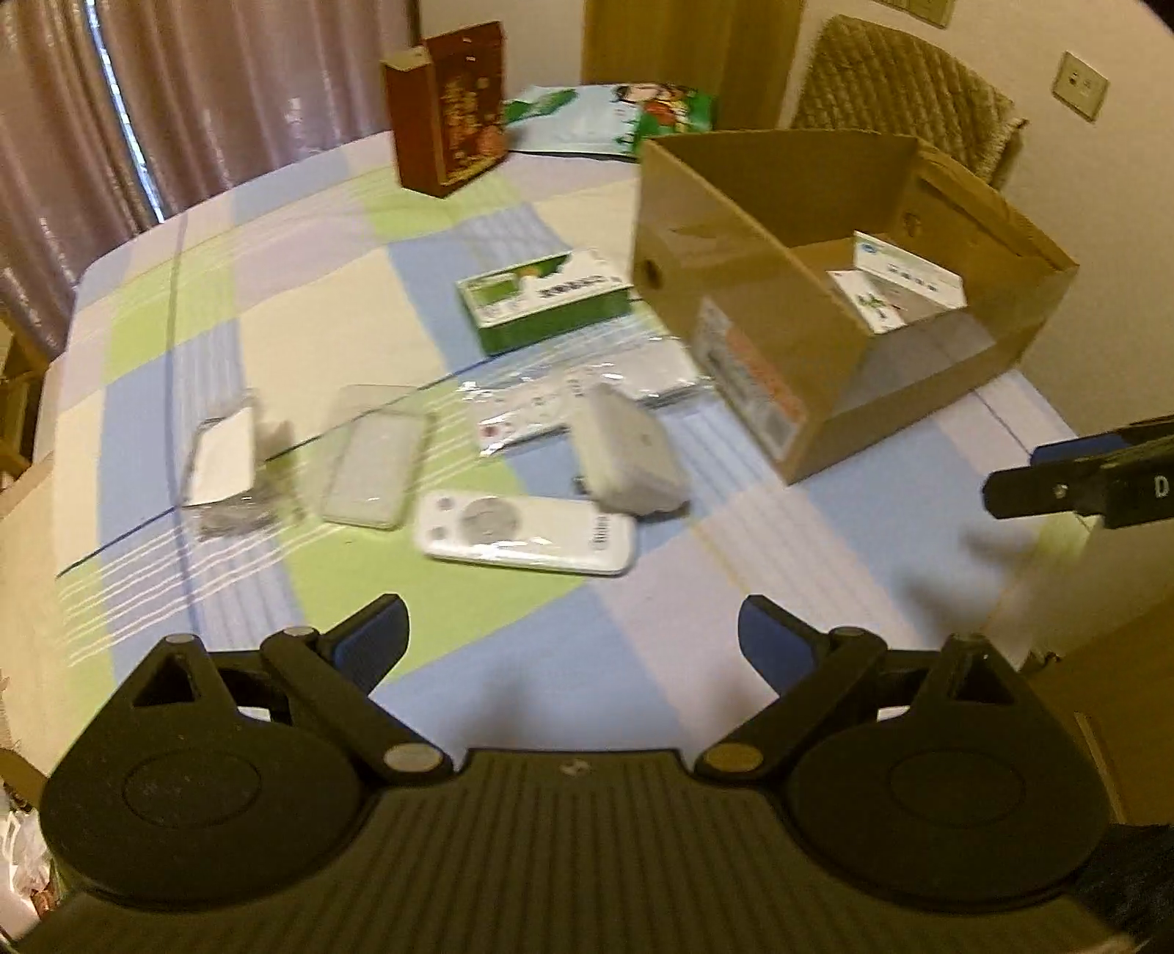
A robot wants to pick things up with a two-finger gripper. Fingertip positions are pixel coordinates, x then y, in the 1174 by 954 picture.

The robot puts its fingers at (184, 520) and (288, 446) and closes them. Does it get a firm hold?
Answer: Yes

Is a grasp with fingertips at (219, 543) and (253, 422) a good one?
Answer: Yes

